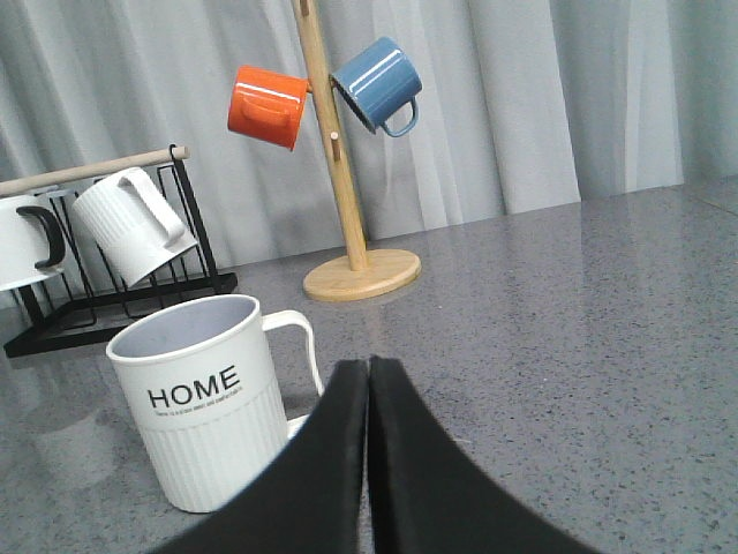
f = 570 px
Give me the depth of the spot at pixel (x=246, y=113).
Its depth is about 0.553 m.

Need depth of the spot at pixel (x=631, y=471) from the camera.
Depth: 0.278 m.

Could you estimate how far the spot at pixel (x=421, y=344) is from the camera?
I'd say 0.454 m.

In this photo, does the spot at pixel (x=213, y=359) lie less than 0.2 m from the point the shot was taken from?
no

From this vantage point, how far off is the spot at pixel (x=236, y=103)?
0.551 m or so.

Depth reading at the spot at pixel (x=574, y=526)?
It's 0.254 m away.

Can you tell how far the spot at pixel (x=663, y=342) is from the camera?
Approximately 0.386 m.

